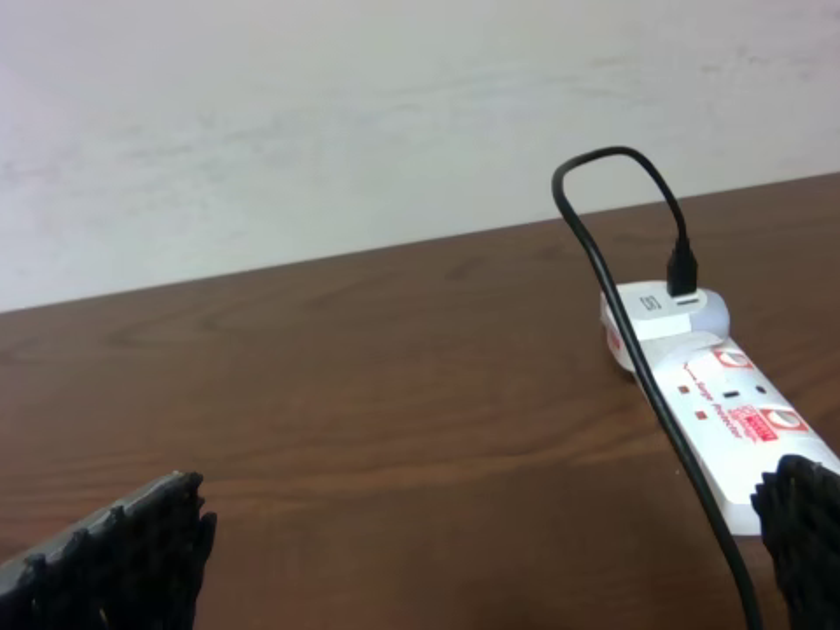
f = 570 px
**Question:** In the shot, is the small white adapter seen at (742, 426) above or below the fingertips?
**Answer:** above

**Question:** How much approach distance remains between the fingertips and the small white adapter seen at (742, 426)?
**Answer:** approx. 170 mm

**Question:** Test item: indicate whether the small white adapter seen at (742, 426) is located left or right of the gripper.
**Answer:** right

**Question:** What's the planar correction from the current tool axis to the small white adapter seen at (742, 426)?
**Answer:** right 141 mm / down 103 mm

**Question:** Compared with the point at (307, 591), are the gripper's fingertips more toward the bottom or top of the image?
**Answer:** top

